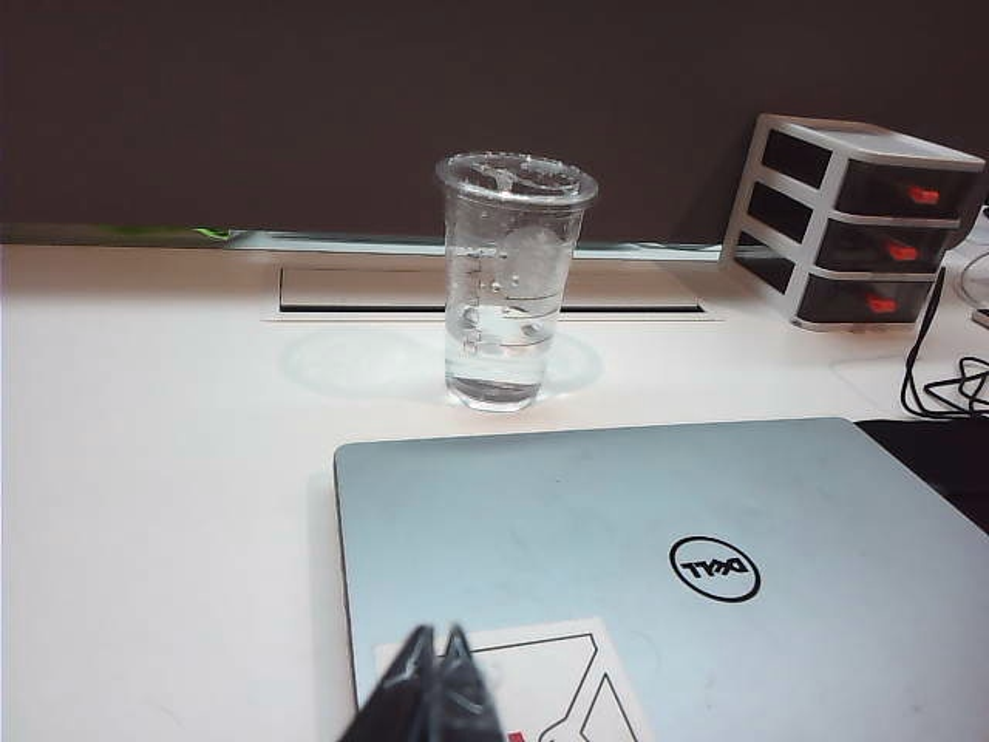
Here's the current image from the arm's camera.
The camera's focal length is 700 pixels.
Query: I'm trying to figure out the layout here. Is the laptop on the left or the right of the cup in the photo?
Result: Right.
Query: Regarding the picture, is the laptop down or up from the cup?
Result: Down.
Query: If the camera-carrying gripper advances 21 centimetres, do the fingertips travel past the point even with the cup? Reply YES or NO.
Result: NO.
